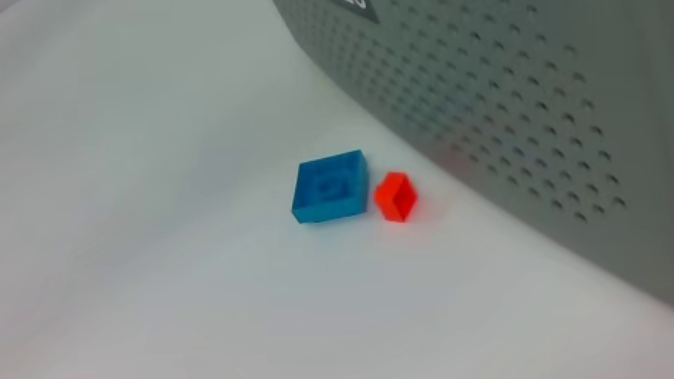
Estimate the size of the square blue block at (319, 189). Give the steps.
Physical size ≈ 3.5 cm
Endpoints: (293, 195), (367, 180)
Size in the image = √((367 - 293)² + (195 - 180)²) = 76 px
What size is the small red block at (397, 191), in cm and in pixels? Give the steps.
Physical size ≈ 2.0 cm
Endpoints: (384, 215), (406, 175)
Size in the image = √((406 - 384)² + (215 - 175)²) = 46 px
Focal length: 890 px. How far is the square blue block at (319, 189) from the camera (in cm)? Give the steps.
Depth = focal length × physical size / size in the image = 890 × 3.5 / 76 = 41.0 cm
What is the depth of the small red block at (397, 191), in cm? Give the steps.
Depth = focal length × physical size / size in the image = 890 × 2.0 / 46 = 38.7 cm
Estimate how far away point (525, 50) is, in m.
0.251
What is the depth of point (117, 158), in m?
0.515
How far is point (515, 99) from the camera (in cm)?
27.6
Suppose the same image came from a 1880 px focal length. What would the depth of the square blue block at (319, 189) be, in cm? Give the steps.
Depth = focal length × physical size / size in the image = 1880 × 3.5 / 76 = 86.6 cm
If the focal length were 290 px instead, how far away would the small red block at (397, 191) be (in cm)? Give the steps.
Depth = focal length × physical size / size in the image = 290 × 2.0 / 46 = 12.6 cm
